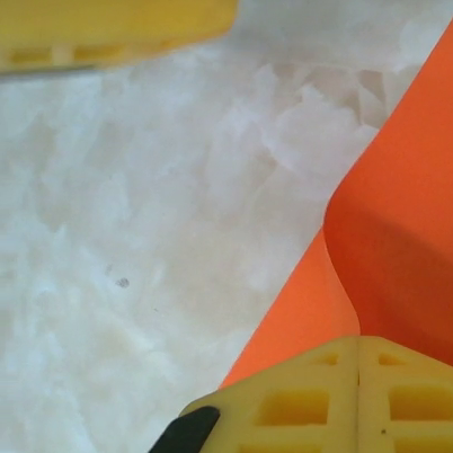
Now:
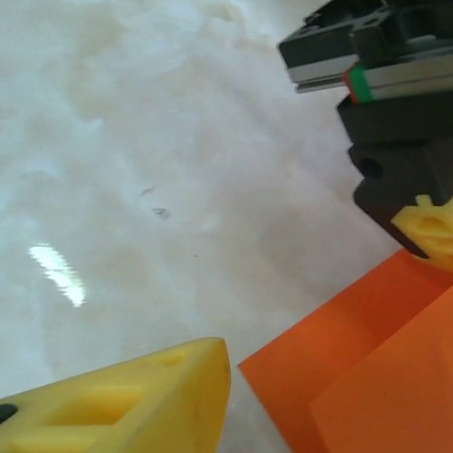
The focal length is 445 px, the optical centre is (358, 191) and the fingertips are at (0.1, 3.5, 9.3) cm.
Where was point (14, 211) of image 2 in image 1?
[39, 332]
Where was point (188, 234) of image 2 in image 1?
[146, 292]
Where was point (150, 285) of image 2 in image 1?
[133, 353]
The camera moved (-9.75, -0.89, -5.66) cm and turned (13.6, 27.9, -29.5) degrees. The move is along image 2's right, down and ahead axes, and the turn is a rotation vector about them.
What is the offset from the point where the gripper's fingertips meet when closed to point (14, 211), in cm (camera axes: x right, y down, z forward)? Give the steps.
In image 1: (39, 332)
Lens distortion: small
Without the rotation = (39, 332) rotated by (-13.6, -27.9, 29.5) degrees = (-738, 181)
Parallax in x = -738 - 14 = -752 px
Pixels from centre = -738 - 358 = -1096 px
Depth = (focal length * move right - pixels from centre * move ahead) / parallax = (445 * (-9.75) - (-1096) * (-5.66)) / (-752) = (-4338.75 - 6203.36) / (-752) = -10542.11 / (-752) = 14.0 cm
Right of the camera ≈ -11.0 cm
Down from the camera ≈ 0.6 cm
From the fingertips = (right, down, depth) - fingertips = (-11.0, 0.6, 14.0) - (0.1, 3.5, 9.3) = (-11.1, -2.9, 4.7) cm
If I closed now, would that point be between the fingertips? no
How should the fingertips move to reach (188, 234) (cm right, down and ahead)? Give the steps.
In image 1: (146, 292)
Lens distortion: small
Without the rotation = (146, 292) rotated by (-13.6, -27.9, 29.5) degrees = (-351, 220)
Parallax in x = -351 - 188 = -539 px
Pixels from centre = -351 - 358 = -709 px
Depth = (focal length * move right - pixels from centre * move ahead) / parallax = (445 * (-9.75) - (-709) * (-5.66)) / (-539) = (-4338.75 - 4012.94) / (-539) = -8351.69 / (-539) = 15.5 cm
Right of the camera = (x - centre x) * depth / focal length = (188 - 358) * 15.5 / 445 = -5.9 cm
Down from the camera = (y - centre y) * depth / focal length = (234 - 191) * 15.5 / 445 = 1.5 cm
From the fingertips = (right, down, depth) - fingertips = (-5.9, 1.5, 15.5) - (0.1, 3.5, 9.3) = (-6.0, -2.0, 6.2) cm
If I closed now, would that point be between the fingertips? no
